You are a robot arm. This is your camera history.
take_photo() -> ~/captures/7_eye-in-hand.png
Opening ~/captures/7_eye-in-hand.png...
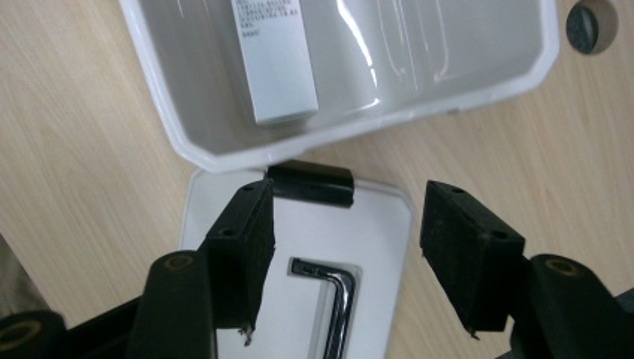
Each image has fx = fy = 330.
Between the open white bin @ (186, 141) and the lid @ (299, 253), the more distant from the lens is the lid.
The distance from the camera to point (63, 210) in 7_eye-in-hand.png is 253 millimeters.
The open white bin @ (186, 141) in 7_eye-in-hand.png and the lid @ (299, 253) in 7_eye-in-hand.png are 148 millimeters apart.
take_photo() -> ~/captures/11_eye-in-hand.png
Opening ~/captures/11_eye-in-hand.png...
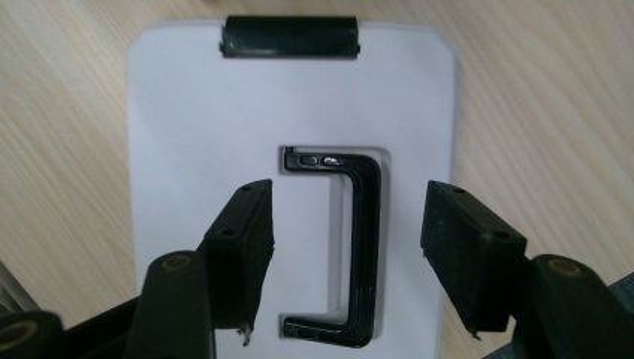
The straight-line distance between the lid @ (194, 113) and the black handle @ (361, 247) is 112 millimeters.
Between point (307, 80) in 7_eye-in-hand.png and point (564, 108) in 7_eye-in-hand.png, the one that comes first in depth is point (307, 80) in 7_eye-in-hand.png.
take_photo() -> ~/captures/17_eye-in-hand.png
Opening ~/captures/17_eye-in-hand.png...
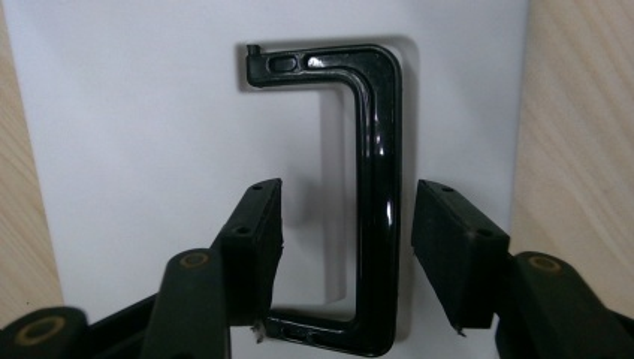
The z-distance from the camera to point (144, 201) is 129 millimeters.
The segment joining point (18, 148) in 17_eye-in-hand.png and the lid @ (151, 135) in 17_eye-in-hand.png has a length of 80 millimeters.
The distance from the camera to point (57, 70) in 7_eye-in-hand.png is 240 millimeters.
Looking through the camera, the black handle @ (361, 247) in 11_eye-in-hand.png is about 174 millimeters away.
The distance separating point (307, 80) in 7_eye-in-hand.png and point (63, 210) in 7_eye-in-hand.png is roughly 224 millimeters.
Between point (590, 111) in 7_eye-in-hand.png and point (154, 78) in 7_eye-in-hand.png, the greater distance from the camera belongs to point (590, 111) in 7_eye-in-hand.png.
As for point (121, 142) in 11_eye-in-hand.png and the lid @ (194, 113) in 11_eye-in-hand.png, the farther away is point (121, 142) in 11_eye-in-hand.png.
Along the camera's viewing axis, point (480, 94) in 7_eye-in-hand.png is 145 millimeters out.
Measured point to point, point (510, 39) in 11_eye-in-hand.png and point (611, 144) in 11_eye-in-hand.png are 90 millimeters apart.
